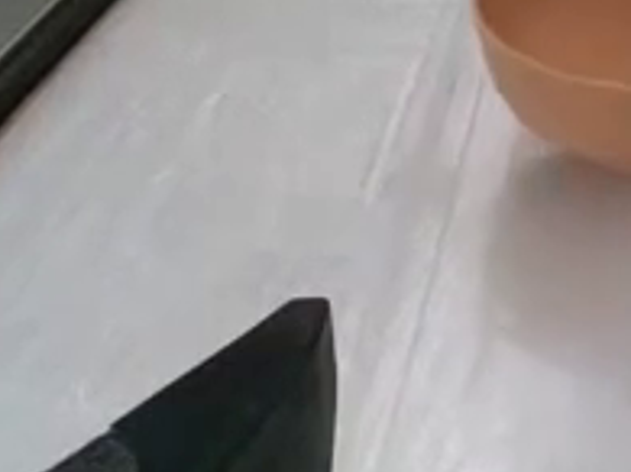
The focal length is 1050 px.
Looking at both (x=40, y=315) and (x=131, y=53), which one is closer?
(x=40, y=315)

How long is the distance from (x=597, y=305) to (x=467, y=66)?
199mm

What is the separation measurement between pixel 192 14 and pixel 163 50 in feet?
0.136

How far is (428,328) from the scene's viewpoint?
0.460m

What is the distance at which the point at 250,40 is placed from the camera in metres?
0.655

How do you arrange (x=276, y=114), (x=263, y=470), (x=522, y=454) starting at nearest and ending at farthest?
(x=263, y=470)
(x=522, y=454)
(x=276, y=114)

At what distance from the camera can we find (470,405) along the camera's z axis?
0.425m

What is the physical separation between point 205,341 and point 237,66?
219mm

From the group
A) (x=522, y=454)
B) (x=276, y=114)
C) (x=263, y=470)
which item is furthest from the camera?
(x=276, y=114)

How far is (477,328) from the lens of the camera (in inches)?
17.93

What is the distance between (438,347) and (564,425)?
0.217 feet

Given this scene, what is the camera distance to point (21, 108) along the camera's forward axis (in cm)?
63.3

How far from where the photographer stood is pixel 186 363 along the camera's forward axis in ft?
1.528

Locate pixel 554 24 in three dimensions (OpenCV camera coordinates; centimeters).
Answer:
(12.4, -10.9, 52.6)

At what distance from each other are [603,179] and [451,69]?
12.9 centimetres

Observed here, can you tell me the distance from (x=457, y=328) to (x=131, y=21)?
1.142 feet

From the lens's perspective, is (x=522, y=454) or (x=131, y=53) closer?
(x=522, y=454)

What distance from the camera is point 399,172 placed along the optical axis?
540 mm

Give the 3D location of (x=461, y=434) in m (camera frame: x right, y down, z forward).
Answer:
(0.058, 0.078, 0.416)

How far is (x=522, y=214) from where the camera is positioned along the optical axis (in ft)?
1.651

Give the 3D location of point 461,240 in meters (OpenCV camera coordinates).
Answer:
(0.070, 0.002, 0.496)

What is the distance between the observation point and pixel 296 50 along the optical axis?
64.2 cm
